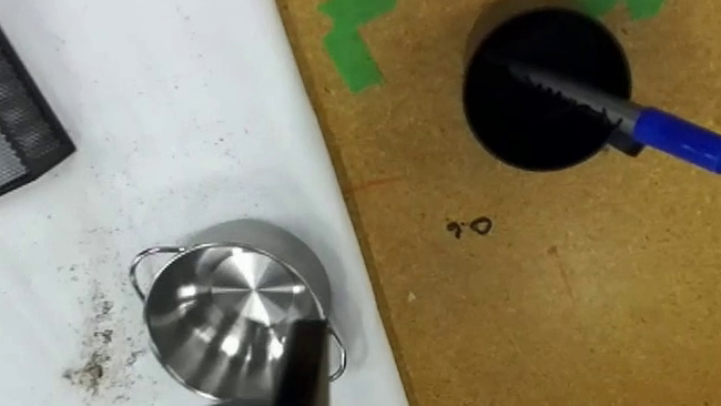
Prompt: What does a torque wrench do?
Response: It tightens a fastener to a chosen torque.

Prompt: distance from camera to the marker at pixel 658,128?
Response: 37.9 centimeters

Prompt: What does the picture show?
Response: A shiny metal pot sits on a white surface beside a brown board holding a round black container with a blue-capped marker in it.

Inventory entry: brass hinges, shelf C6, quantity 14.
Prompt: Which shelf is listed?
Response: The listed shelf is C6.

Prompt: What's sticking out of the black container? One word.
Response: Marker

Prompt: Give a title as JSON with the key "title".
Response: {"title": "Metal pot and black container seen from above"}

